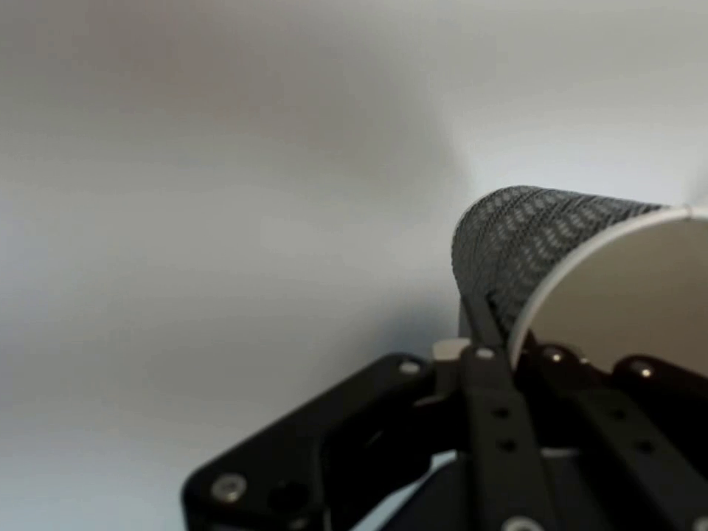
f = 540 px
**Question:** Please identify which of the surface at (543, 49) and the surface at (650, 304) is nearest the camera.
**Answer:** the surface at (650, 304)

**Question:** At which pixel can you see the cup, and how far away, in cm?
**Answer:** (700, 294), 16.5 centimeters

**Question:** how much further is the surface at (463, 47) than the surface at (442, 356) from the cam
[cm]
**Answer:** about 16.6 centimeters

